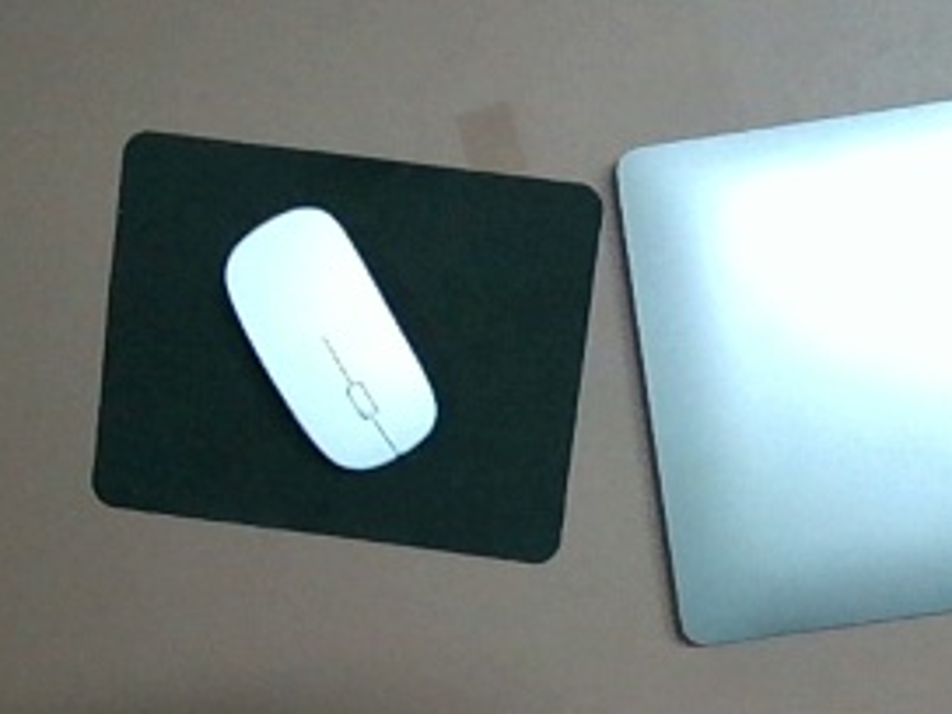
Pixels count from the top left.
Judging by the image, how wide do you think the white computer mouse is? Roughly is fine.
0.05 m
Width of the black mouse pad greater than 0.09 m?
yes
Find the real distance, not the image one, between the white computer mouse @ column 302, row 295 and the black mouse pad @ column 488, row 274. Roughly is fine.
0.08 m
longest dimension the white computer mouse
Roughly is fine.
0.11 m
